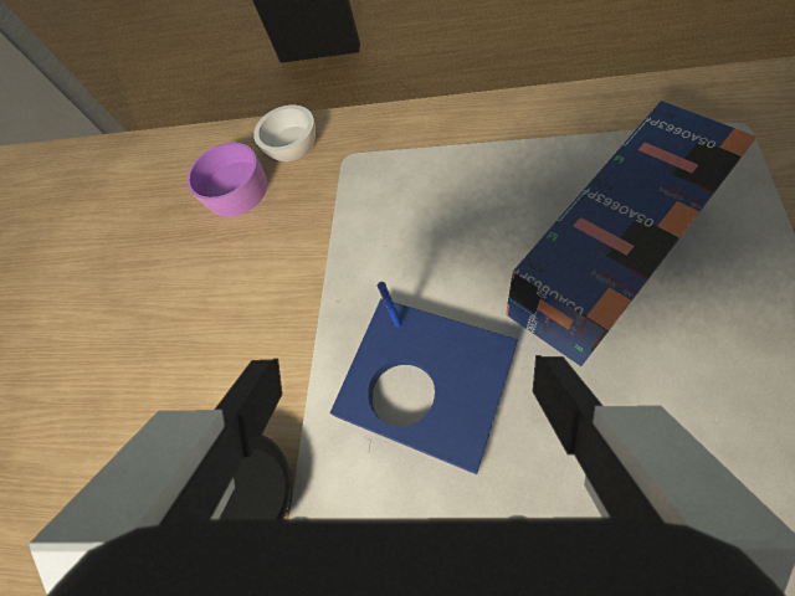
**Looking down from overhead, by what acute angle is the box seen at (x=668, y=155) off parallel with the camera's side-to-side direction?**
~47°

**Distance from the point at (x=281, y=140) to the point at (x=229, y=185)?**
~0.059 m

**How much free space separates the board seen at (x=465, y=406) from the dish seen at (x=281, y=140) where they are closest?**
~0.153 m

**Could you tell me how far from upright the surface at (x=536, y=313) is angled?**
~0°

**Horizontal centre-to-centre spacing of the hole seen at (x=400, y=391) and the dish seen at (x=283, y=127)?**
~0.239 m

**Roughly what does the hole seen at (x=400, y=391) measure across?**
~0.038 m

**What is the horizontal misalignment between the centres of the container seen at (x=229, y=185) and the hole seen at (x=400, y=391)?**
~0.223 m

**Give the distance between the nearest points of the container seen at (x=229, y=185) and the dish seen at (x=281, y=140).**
~0.008 m

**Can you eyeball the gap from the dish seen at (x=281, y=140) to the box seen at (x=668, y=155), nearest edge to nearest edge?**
~0.208 m

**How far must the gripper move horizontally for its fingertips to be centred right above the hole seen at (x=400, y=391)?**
~0.020 m

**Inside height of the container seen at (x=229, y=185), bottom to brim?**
~0.018 m

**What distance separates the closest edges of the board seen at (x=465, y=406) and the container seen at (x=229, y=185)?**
~0.141 m

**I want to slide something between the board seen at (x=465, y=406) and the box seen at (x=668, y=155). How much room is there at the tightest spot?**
~0.012 m

